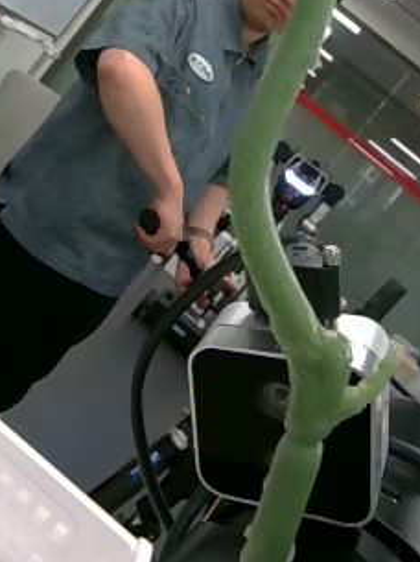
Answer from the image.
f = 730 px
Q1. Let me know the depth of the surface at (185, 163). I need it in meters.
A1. about 1.34 m

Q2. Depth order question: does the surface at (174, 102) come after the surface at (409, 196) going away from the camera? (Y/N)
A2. N

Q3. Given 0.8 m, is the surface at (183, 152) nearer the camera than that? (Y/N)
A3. N

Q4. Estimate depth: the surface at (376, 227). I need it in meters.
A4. about 5.77 m

